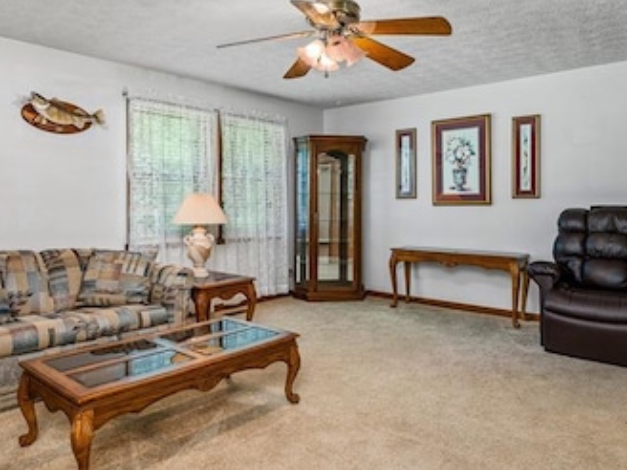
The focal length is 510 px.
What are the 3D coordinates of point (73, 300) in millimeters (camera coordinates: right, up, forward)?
(-1727, -462, 3615)

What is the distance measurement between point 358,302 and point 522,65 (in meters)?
3.05

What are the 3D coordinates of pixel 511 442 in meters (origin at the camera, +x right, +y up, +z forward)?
(0.96, -1.01, 2.68)

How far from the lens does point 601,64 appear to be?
4683 mm

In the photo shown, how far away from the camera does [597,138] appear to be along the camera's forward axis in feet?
15.8

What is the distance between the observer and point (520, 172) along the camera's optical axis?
5266mm

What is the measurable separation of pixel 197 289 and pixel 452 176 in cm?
322

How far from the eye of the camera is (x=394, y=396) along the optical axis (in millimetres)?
3225

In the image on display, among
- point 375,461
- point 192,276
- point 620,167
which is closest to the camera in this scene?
point 375,461

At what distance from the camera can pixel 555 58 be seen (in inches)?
175

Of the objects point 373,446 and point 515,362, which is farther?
point 515,362

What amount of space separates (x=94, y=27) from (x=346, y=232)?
373cm

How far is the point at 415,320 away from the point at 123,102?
136 inches

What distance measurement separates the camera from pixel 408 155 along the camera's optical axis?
610cm

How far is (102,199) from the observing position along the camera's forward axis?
4.30m

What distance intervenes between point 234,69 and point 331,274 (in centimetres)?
275

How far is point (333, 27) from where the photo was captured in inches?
103

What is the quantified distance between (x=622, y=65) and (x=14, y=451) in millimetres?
5335

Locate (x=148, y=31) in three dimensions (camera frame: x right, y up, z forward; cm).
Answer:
(-119, 146, 350)

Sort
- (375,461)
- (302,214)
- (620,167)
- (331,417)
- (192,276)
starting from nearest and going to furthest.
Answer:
(375,461), (331,417), (192,276), (620,167), (302,214)

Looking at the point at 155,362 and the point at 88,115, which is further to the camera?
the point at 88,115

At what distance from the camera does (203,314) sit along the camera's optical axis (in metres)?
3.93

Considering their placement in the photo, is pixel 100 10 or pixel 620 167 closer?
pixel 100 10
